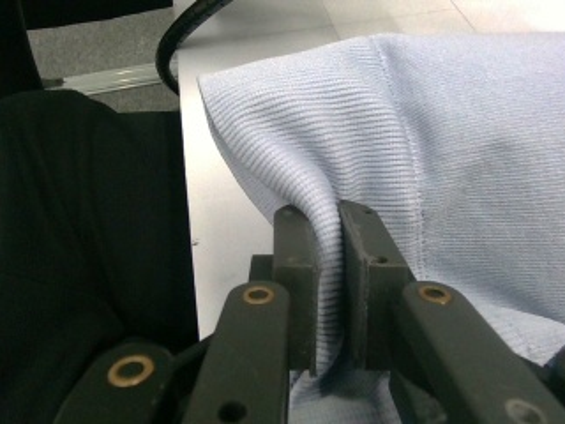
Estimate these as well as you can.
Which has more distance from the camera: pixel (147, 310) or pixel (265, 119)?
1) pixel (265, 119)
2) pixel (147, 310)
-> 2
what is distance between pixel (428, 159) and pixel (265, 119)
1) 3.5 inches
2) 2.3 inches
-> 2
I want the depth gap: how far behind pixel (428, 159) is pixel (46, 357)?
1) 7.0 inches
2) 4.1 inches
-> 2
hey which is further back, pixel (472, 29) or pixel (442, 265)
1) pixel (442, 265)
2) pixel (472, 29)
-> 2
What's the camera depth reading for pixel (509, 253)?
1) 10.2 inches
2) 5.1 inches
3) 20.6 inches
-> 2
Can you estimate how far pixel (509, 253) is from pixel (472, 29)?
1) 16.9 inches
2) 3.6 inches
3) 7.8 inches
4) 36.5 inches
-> 3
